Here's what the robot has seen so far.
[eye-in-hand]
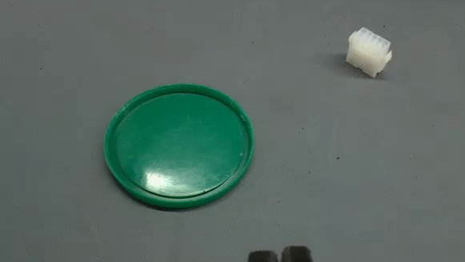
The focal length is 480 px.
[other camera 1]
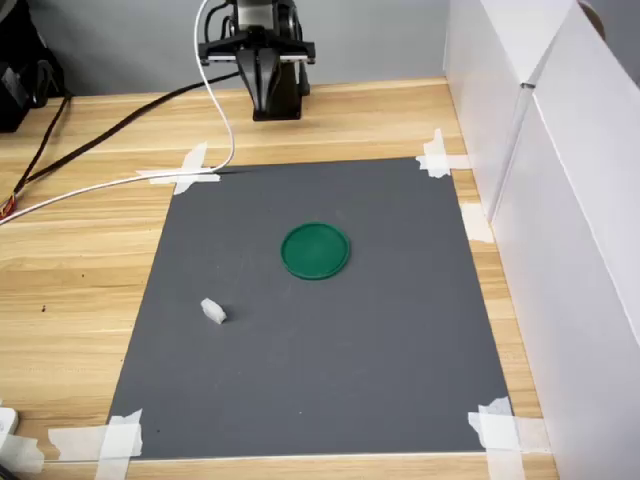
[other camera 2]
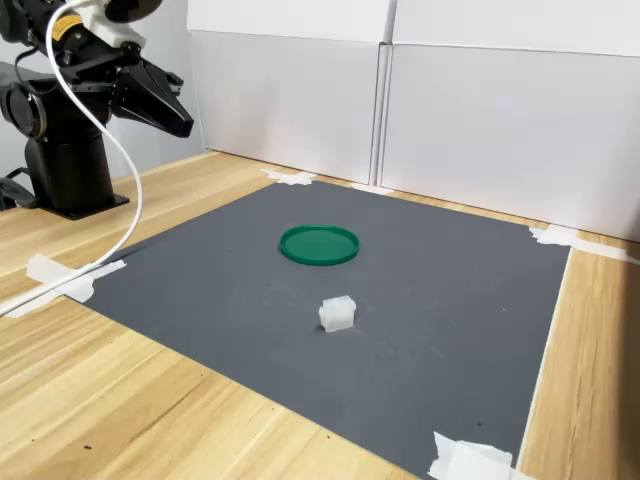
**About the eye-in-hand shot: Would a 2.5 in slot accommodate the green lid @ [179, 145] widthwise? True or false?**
False

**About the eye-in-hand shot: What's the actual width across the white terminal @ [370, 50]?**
1.2 in

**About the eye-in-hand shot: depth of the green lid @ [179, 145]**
11.4 in or so.

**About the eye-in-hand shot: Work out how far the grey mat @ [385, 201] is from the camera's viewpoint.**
It's 10.9 in away.

